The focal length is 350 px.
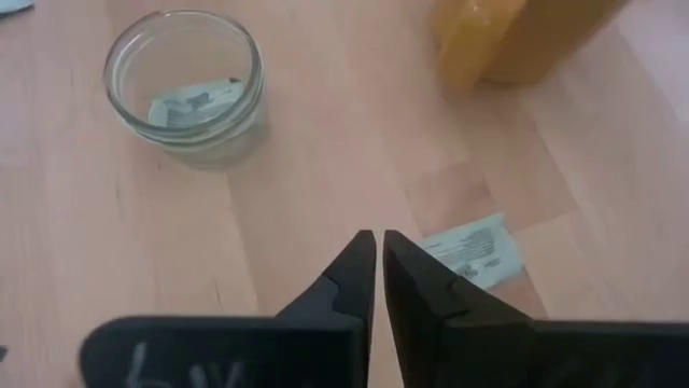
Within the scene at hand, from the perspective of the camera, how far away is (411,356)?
7.9 cm

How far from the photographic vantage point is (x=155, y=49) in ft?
0.54

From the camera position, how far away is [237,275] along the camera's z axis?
17.6cm

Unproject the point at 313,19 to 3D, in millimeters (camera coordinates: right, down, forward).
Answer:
(-20, -115, 230)

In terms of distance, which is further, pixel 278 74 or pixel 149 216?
pixel 278 74

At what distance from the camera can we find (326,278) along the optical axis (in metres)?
0.07

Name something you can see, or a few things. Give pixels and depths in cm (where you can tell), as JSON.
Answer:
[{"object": "small clear glass jar", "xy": [185, 84]}, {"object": "small flat white-and-green paper sachet", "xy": [473, 248], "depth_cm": 18.6}, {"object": "orange mug", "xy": [516, 36]}]

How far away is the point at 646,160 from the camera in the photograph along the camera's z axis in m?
0.21

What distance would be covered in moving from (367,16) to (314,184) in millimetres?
125

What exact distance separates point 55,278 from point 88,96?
0.10 metres

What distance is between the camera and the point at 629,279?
18.7 cm

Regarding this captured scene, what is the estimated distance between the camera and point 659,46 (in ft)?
0.79

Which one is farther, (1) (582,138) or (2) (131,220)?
(1) (582,138)

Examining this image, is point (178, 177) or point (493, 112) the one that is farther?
point (493, 112)

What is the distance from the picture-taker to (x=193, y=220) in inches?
7.22

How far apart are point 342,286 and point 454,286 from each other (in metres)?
0.02

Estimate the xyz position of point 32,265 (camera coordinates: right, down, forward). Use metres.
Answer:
(-0.153, 0.035, 0.170)

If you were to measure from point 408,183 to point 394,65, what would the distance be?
80 mm
